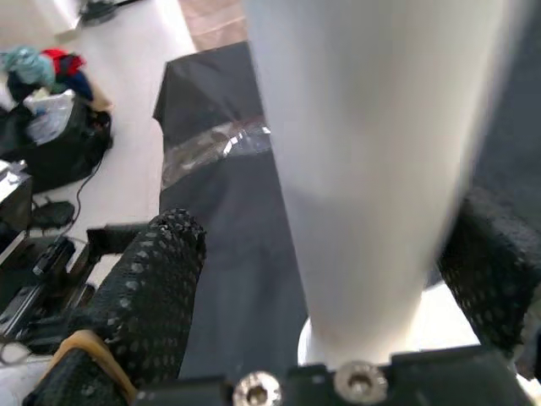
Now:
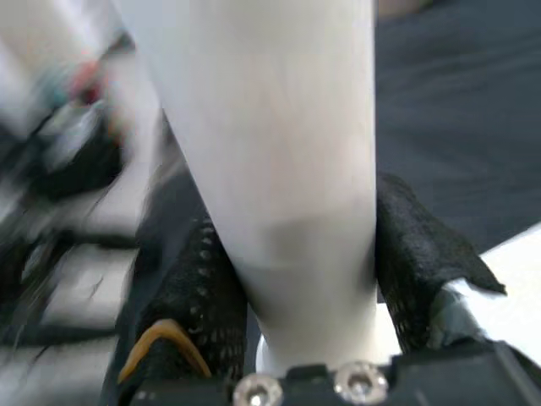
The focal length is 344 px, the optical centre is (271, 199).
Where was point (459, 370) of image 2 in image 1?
on the gripper
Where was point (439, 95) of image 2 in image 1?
hidden
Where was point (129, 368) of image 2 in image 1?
on the gripper
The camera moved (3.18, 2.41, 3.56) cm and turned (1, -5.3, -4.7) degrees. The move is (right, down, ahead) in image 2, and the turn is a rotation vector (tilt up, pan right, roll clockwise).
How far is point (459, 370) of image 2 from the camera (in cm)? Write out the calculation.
Same point in image 1: it moves with the camera, so can't triangulate
Depth by eye ≈ 5.5 cm
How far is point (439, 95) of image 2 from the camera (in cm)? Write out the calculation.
Same point in image 1: hidden, so can't triangulate
Depth by eye ≈ 34.0 cm
